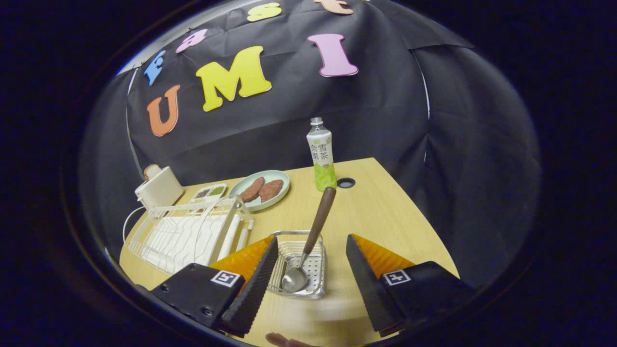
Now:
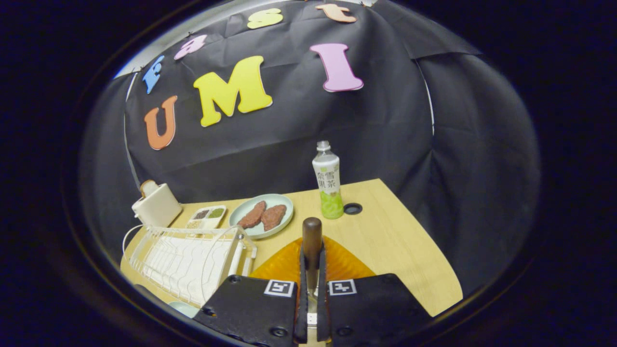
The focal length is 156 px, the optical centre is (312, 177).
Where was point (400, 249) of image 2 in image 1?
[391, 221]
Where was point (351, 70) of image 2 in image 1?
[346, 57]
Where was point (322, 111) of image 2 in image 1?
[319, 94]
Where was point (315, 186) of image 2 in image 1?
[310, 162]
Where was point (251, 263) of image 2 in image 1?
[247, 235]
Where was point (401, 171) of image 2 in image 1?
[396, 153]
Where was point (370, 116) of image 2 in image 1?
[365, 100]
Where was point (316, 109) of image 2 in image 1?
[313, 92]
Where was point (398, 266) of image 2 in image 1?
[388, 237]
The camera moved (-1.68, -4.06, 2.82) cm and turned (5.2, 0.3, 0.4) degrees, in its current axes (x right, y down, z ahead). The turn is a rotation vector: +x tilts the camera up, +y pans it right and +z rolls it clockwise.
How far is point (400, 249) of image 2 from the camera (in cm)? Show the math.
In image 1: (391, 221)
Lens distortion: too large to triangulate
Estimated depth ≈ 25.1 cm
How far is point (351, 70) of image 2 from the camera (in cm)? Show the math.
In image 1: (346, 57)
Lens distortion: too large to triangulate
Estimated depth ≈ 43.6 cm
